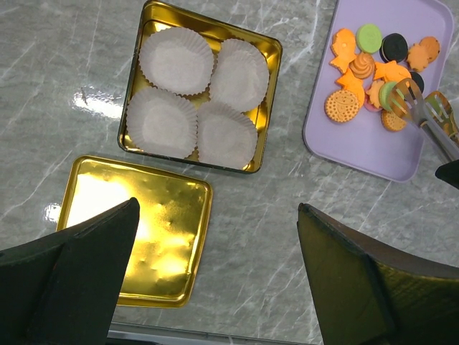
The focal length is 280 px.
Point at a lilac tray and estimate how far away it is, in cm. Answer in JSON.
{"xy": [358, 144], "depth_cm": 44.4}
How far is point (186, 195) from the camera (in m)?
0.38
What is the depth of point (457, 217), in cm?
51.5
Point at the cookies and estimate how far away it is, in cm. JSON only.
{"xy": [358, 72], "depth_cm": 42.6}
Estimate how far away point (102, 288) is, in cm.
10.8
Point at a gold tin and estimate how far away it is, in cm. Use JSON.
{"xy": [267, 86], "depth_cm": 37.0}
